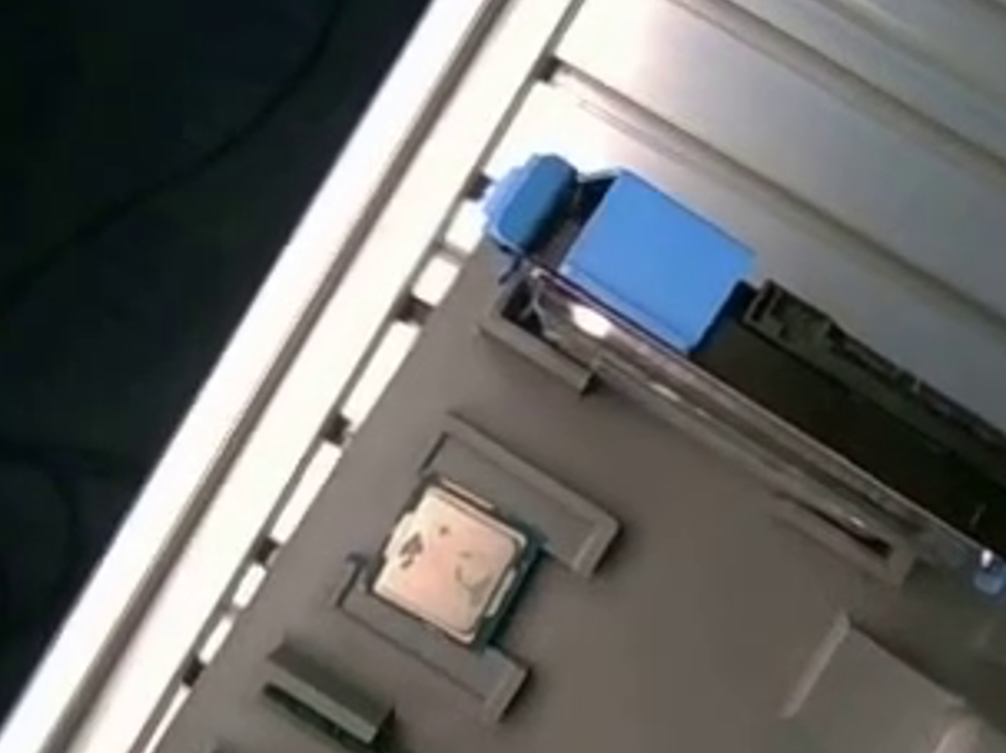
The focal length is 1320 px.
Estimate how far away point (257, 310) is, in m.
0.375
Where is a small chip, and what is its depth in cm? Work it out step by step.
Position in the image: (456, 558)
Edges: (392, 529), (508, 594)
Apparent size = sqrt((508 - 392)^2 + (594 - 529)^2) = 133 px
Actual size ≈ 3.6 cm
Depth = focal length * actual size / apparent size = 1320 * 3.6 / 133 = 35.7 cm
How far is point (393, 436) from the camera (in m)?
0.366
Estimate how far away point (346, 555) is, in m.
0.360
